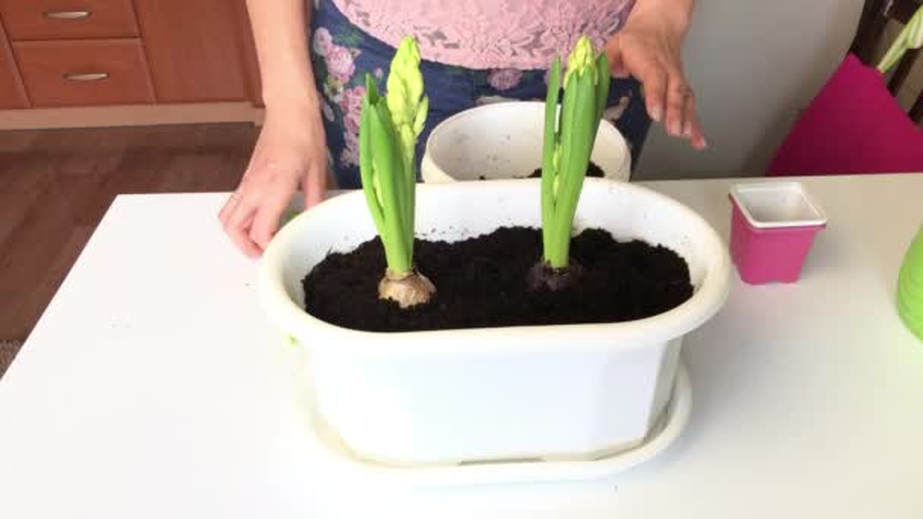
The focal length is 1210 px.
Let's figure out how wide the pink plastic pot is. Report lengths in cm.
8.5 cm
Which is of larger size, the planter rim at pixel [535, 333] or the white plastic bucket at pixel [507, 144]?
the planter rim
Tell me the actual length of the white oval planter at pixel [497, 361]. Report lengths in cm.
34.9 cm
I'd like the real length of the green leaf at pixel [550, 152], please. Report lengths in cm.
15.5 cm
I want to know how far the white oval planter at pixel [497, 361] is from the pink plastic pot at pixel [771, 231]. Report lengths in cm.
40.5 cm
